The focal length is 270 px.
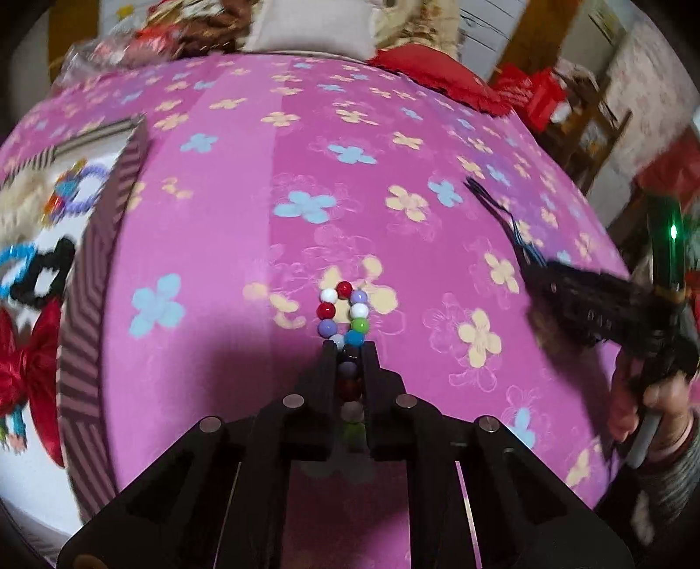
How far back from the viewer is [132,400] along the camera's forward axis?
9.2cm

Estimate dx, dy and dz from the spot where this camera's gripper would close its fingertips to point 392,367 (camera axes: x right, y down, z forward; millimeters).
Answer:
(25, 8, 6)

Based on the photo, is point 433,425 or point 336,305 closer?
point 433,425

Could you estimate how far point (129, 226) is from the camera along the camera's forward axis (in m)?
0.138

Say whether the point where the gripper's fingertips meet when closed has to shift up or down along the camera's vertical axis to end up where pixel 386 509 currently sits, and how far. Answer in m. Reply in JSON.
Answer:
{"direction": "down", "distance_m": 0.072}

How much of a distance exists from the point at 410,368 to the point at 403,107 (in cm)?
39.3

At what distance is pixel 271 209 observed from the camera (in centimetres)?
17.3

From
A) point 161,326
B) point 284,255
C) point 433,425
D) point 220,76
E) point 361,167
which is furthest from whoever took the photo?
point 220,76

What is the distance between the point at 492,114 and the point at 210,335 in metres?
0.763

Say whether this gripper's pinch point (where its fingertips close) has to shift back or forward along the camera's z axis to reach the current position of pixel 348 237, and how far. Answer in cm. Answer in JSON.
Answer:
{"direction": "forward", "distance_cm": 4.4}

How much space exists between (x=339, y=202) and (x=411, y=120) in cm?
24.2

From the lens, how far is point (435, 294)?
0.169 metres

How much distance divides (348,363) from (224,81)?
433mm

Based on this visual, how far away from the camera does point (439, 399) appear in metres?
0.132

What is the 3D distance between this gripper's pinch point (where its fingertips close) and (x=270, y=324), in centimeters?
4.1

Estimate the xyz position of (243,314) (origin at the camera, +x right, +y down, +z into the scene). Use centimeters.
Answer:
(-5.3, 1.4, 13.2)

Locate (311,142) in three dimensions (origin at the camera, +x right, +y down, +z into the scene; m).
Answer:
(-0.033, -0.138, 0.229)

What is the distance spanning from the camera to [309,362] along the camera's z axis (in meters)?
0.128

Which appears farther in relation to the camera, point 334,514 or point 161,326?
point 161,326

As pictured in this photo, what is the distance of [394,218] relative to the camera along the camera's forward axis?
19.6cm

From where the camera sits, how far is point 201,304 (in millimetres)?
128

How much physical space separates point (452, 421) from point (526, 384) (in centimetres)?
12.5

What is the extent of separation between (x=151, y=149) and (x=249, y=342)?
0.218m

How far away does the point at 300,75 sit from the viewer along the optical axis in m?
0.350

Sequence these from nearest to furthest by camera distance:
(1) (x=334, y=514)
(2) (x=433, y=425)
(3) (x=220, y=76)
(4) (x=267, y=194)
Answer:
1. (2) (x=433, y=425)
2. (1) (x=334, y=514)
3. (4) (x=267, y=194)
4. (3) (x=220, y=76)

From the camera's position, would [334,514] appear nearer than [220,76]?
Yes

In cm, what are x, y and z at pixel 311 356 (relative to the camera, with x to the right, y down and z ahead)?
(-1.7, 3.4, 12.9)
